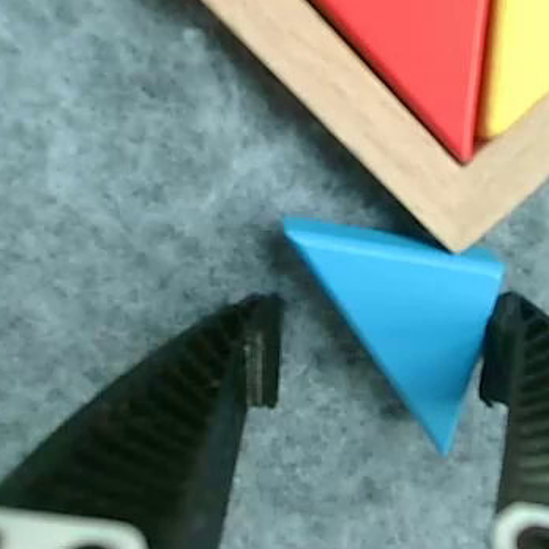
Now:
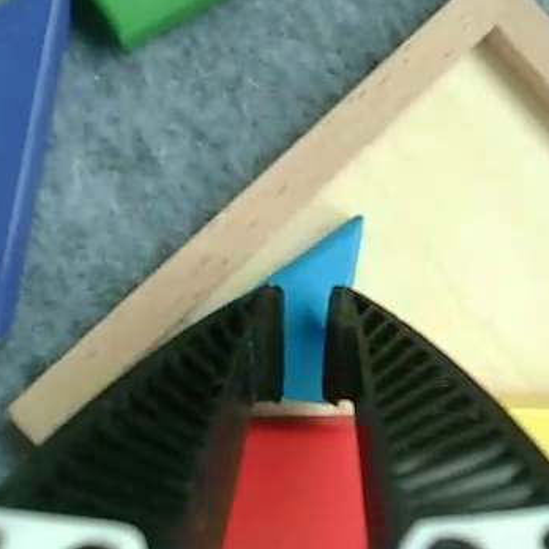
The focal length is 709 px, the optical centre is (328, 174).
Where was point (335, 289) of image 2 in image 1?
on the gripper
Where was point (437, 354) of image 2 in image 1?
on the gripper
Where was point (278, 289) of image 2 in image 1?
on the gripper
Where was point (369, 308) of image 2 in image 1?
on the gripper
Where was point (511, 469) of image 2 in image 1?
on the gripper
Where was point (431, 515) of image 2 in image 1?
on the gripper
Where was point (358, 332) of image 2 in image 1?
on the gripper
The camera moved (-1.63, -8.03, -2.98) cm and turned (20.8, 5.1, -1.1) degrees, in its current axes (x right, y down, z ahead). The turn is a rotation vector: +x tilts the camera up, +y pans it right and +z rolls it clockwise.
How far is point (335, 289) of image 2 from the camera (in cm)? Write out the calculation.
Match in image 1: it moves with the camera, so can't triangulate
Depth ≈ 12.1 cm
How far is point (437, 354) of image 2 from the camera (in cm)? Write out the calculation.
Match in image 1: it moves with the camera, so can't triangulate
Depth ≈ 10.5 cm
